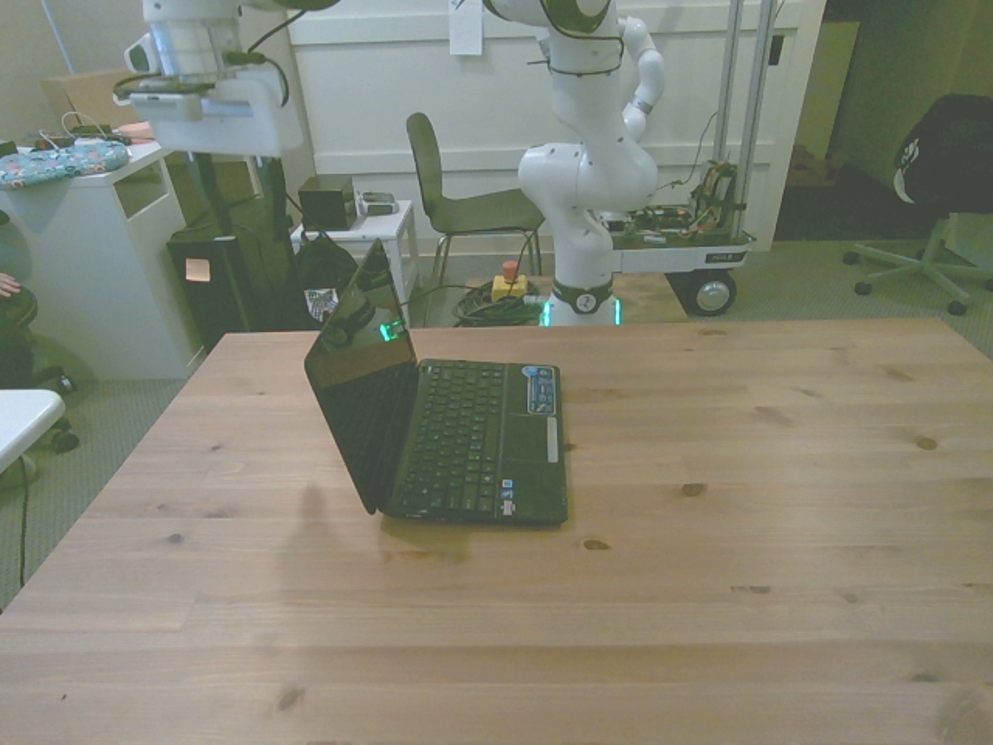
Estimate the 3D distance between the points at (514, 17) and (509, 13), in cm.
0.9
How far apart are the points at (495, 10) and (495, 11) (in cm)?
0.5
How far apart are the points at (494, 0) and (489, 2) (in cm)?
1.2
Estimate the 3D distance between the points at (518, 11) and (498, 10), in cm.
5.0
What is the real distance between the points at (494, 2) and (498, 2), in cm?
1.2
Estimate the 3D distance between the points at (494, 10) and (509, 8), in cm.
4.5
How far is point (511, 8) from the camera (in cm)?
85.1
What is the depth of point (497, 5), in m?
0.872
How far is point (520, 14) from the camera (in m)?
0.849
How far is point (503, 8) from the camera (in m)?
0.865
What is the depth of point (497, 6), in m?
0.876
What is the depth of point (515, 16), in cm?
86.0
